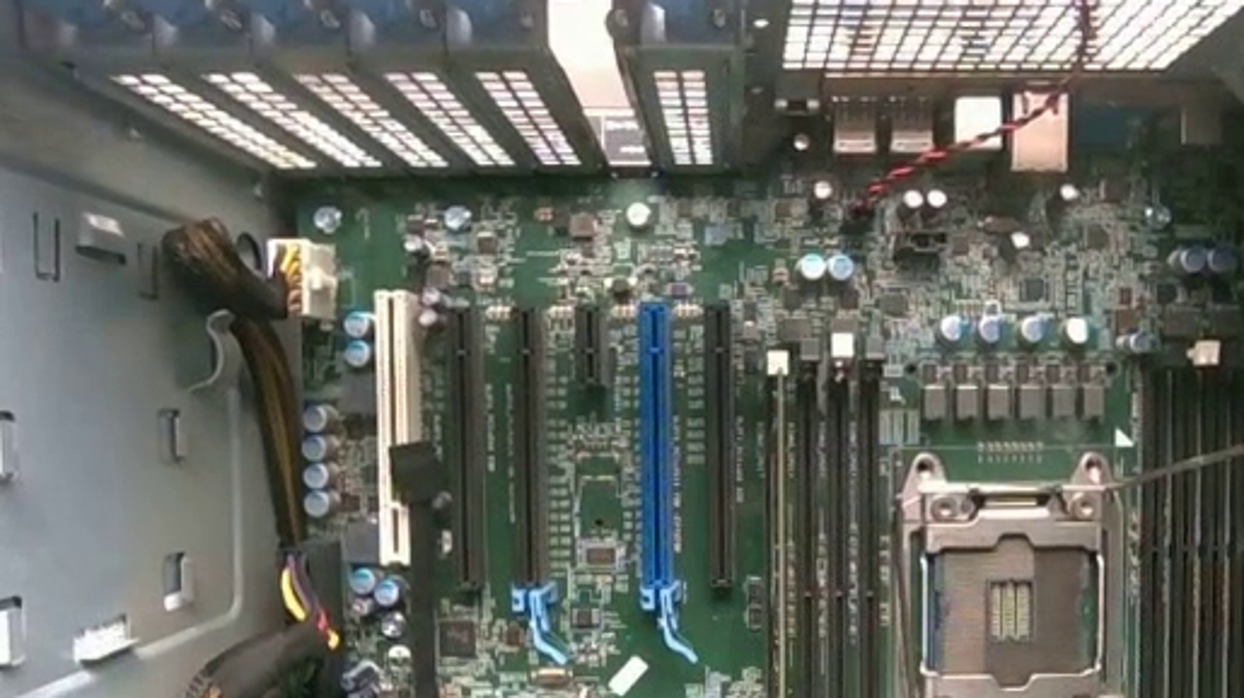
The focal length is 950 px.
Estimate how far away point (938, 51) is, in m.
0.261
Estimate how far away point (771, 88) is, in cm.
28.2
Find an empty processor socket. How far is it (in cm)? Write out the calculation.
Pixel: (1008, 607)
Edges: (894, 606), (1119, 603)
Size in pixels = sqrt((1119 - 894)^2 + (606 - 603)^2) = 225 px
Physical size ≈ 7.7 cm
Distance = focal length * physical size / size in pixels = 950 * 7.7 / 225 = 32.5 cm
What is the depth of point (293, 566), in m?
0.283
